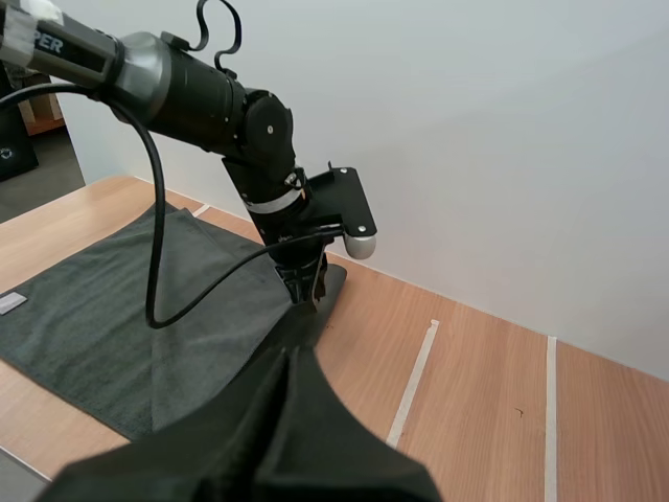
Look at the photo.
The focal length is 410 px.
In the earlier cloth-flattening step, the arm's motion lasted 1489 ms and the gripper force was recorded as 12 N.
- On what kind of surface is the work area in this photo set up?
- It is set up on a light brown surface with a wood-grain finish.
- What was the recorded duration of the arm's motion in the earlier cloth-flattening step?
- 1489 ms
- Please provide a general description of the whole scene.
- A black and grey robotic arm reaches in from the upper left over a wood-grain table on which a dark grey cloth is spread. Pale strips run across the table to the right, and a plain light-coloured wall stands behind it. Dark gripper fingers are visible at the bottom edge of the picture.
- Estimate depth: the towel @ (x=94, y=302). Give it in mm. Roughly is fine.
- 527mm
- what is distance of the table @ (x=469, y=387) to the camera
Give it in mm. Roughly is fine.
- 501mm
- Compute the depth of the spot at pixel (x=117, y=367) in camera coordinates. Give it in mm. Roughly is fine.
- 458mm
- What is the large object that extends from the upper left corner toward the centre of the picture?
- It is a black and grey robotic arm with a cable hanging from it.
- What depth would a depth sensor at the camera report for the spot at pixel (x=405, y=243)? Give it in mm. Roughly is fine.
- 608mm
